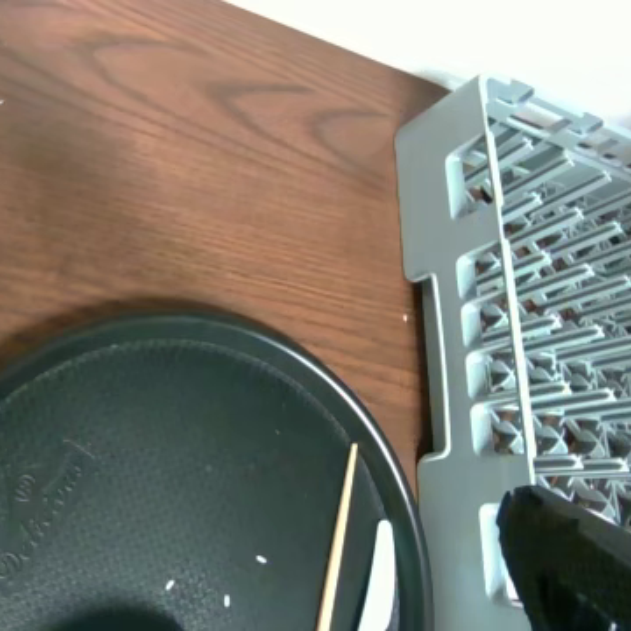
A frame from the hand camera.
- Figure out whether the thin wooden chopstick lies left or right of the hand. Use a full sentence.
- Measured against the claw, the thin wooden chopstick lies right.
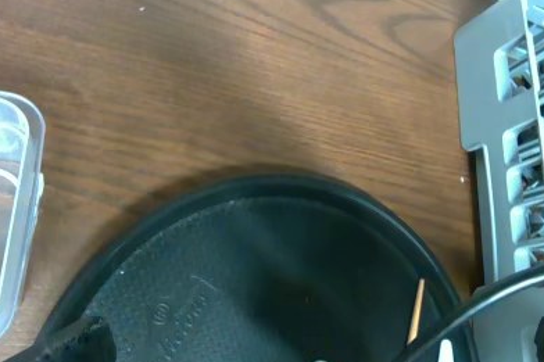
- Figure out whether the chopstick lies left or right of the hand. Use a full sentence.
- Measured against the claw, the chopstick lies right.
